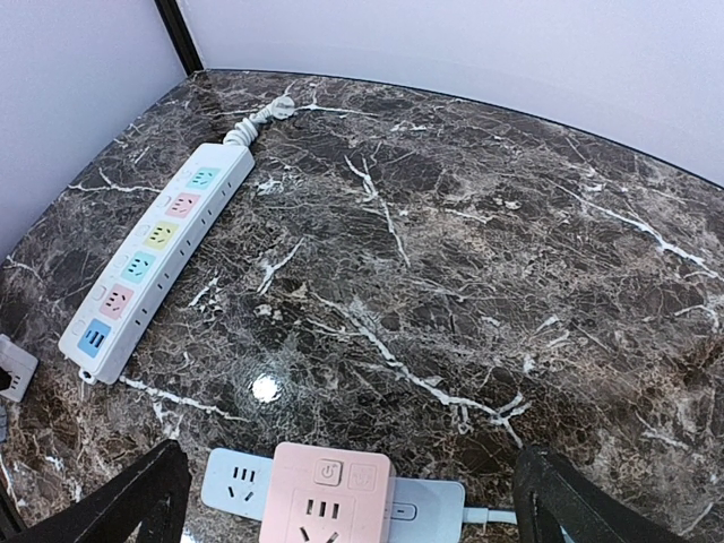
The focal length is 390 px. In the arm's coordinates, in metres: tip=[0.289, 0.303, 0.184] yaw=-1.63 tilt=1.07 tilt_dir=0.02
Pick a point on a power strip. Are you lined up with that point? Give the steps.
Power strip: pixel (111, 319)
Where the gripper would land if lowered straight down: (379, 488)
Offset right in the picture ≈ -0.250 m
Offset up in the picture ≈ 0.134 m
Picture right, in the arm's axes = (cos(yaw), sin(yaw)) = (cos(-1.63), sin(-1.63)) = (-0.059, -0.998)
Picture up, in the arm's axes = (-sin(yaw), cos(yaw)) = (0.998, -0.059)
Move = offset right × picture right + offset up × picture up = -0.250 × (-0.059, -0.998) + 0.134 × (0.998, -0.059) = (0.148, 0.242) m
Goal = tip + move = (0.289, 0.303) + (0.148, 0.242) = (0.437, 0.545) m
Length of the move = √(0.148² + 0.242²) = 0.284 m
Lined up (within 0.02 m)? 0.284 ≥ 0.02, so no
